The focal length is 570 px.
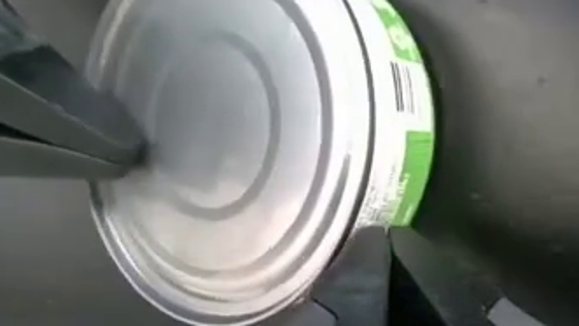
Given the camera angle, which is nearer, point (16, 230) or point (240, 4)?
point (240, 4)

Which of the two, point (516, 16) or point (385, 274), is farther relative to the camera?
point (516, 16)

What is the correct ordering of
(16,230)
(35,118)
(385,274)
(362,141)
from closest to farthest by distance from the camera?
(385,274) → (362,141) → (35,118) → (16,230)

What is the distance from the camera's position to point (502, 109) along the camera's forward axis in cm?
12.0

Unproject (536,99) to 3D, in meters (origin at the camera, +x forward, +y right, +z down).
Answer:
(0.116, 0.052, -0.014)

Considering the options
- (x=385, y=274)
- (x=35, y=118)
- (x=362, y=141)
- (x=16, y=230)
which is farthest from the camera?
(x=16, y=230)

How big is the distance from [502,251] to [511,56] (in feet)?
0.138

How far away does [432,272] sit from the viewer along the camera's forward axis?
81mm

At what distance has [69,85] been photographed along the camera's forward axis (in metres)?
0.147

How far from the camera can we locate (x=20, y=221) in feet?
0.787

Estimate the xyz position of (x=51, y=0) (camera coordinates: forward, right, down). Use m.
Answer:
(0.223, -0.090, -0.062)

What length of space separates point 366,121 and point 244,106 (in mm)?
29

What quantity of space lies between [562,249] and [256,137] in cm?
6.8

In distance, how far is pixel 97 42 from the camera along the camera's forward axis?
153 millimetres

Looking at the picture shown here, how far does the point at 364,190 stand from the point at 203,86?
0.046 metres

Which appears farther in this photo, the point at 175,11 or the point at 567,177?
the point at 175,11

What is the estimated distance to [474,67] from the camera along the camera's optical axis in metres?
0.124

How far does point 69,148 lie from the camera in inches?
5.50

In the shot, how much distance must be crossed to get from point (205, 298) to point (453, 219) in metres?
0.059

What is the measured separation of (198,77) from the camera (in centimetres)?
13.3

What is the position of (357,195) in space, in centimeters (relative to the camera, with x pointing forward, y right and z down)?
(11.1, 1.4, 0.6)

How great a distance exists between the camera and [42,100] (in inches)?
5.31

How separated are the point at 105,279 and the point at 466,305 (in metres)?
0.162
